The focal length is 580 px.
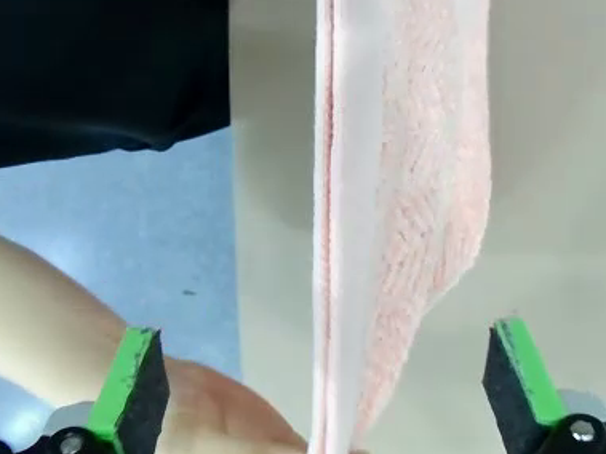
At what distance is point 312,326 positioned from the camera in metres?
0.679

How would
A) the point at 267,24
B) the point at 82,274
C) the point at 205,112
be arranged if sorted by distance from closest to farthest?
1. the point at 267,24
2. the point at 205,112
3. the point at 82,274

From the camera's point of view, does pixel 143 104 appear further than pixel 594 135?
Yes

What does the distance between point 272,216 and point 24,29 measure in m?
0.333

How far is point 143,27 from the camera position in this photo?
1.741ft

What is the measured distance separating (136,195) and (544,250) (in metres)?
1.520

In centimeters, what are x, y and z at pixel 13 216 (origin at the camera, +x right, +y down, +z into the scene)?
(-115.8, -2.3, 212.9)

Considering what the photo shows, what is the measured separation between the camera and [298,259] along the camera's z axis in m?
0.645

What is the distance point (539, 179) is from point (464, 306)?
152mm

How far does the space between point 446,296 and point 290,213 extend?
0.191 meters

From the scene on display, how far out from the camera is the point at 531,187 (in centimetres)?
52.6

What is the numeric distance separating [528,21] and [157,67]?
1.216ft

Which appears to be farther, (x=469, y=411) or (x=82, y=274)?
(x=82, y=274)

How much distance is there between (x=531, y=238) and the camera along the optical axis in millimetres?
538

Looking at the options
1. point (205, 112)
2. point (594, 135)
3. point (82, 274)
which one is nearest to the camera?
point (594, 135)

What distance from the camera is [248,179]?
2.124 ft

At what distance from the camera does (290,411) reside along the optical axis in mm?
702

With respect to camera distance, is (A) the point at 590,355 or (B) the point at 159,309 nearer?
(A) the point at 590,355

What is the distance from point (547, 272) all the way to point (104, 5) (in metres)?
0.494

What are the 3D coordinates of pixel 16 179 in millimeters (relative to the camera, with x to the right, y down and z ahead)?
(-1119, -165, 2075)

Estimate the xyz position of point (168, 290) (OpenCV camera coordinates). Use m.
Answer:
(-0.442, 0.211, 1.874)

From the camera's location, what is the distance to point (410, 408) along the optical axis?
635 mm

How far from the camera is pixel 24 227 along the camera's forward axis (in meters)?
2.113
